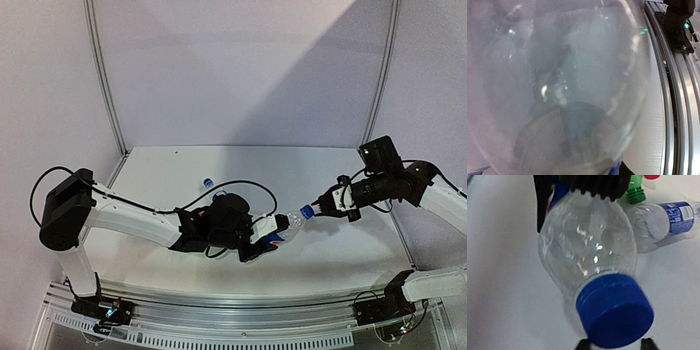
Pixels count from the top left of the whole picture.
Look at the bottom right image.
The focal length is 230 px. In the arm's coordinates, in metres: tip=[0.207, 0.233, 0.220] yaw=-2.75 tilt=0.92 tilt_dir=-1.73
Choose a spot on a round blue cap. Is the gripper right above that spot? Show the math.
Round blue cap: at (614, 312)
Where the gripper would land: (518, 317)
Error right in the image ≈ -0.011 m (measured parallel to the ground, though from here the point appears right of the landing spot)
Error up in the image ≈ 0.018 m
Image right, in the arm's axes = (cos(yaw), sin(yaw)) = (cos(-2.75), sin(-2.75)) = (-0.924, -0.382)
Image up, in the arm's axes = (-sin(yaw), cos(yaw)) = (0.382, -0.924)
Move = error right × image right + error up × image up = -0.011 × (-0.924, -0.382) + 0.018 × (0.382, -0.924) = (0.017, -0.012) m
Target = tip + move = (0.207, 0.233) + (0.017, -0.012) = (0.224, 0.221) m
Length of the move = √(0.017² + (-0.012)²) = 0.021 m
Lined up (within 0.02 m)? 0.021 ≥ 0.02, so no
